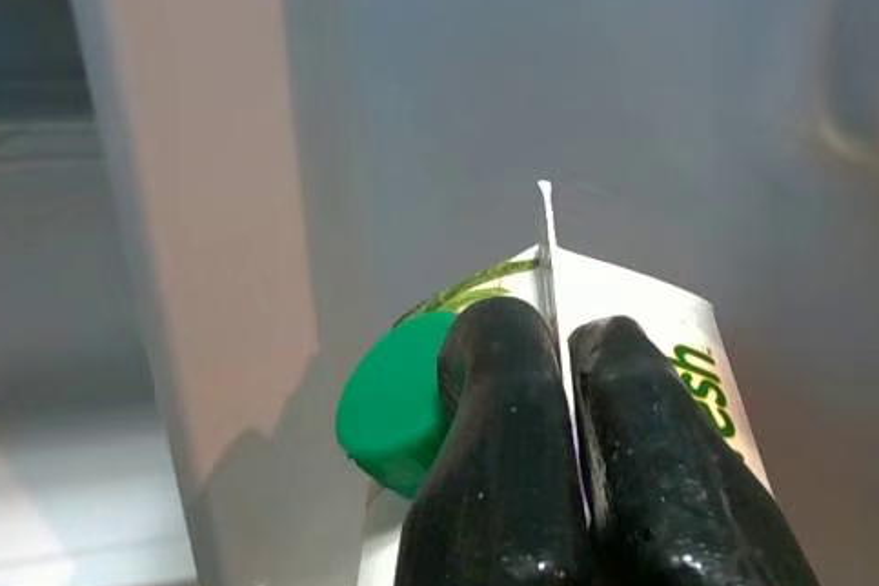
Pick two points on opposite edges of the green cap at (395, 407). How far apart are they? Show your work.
Physical size ≈ 2.7 cm
Edge pixels: (368, 474), (437, 308)
Size in the image = √((437 − 368)² + (474 − 308)²) = 180 px
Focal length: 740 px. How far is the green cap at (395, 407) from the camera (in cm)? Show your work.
Distance = focal length × physical size / size in the image = 740 × 2.7 / 180 = 11.1 cm
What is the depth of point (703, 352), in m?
0.13
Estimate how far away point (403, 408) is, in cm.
10.5
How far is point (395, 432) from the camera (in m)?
0.10
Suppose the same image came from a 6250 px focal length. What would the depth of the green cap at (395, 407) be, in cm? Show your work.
Distance = focal length × physical size / size in the image = 6250 × 2.7 / 180 = 93.8 cm
